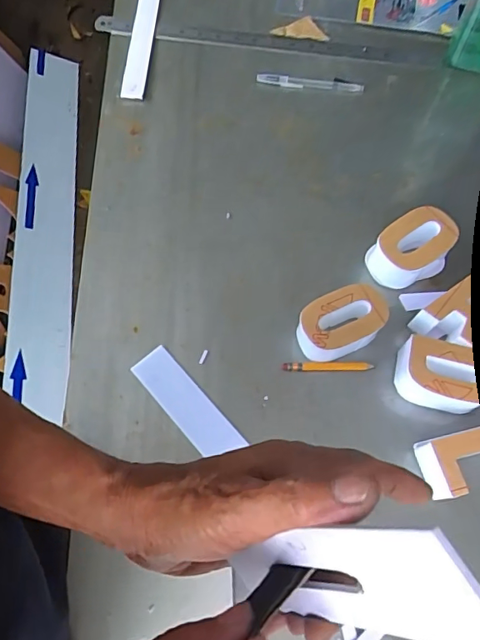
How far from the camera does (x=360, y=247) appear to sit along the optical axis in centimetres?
54.9

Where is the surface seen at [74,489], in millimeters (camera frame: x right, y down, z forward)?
(-82, 84, 245)

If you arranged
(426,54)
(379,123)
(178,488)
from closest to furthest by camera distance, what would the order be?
(178,488) < (379,123) < (426,54)

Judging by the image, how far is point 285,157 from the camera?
0.583 metres

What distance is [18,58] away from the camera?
1528 millimetres

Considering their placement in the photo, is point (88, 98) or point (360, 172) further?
point (88, 98)

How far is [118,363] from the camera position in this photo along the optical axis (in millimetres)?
491

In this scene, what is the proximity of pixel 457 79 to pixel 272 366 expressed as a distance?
1.590 feet

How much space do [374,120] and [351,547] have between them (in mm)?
552

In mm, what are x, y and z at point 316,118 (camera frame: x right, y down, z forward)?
(94, -248, 612)

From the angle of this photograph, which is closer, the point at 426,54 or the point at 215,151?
the point at 215,151

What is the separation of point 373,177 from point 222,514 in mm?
479

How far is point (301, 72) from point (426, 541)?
24.50 inches

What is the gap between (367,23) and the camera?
2.267 feet

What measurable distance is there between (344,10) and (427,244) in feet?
1.351

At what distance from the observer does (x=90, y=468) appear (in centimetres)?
24.7

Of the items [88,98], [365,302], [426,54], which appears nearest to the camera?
[365,302]

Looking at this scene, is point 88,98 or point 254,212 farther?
point 88,98

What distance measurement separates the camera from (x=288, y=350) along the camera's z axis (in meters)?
0.498

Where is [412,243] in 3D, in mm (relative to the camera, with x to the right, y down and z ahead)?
(177, -78, 508)

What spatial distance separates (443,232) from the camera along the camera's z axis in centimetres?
49.7

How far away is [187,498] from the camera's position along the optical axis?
0.223 meters

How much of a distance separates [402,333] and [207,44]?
46.1 centimetres
